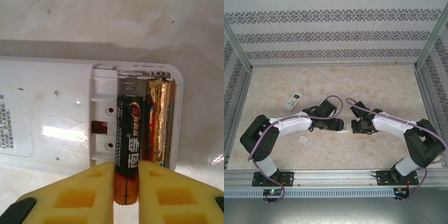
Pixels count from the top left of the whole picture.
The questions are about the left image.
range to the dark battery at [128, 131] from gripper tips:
1.8 centimeters
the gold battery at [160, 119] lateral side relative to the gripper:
right
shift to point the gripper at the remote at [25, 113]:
4.2 centimeters to the left, 2.0 centimeters up
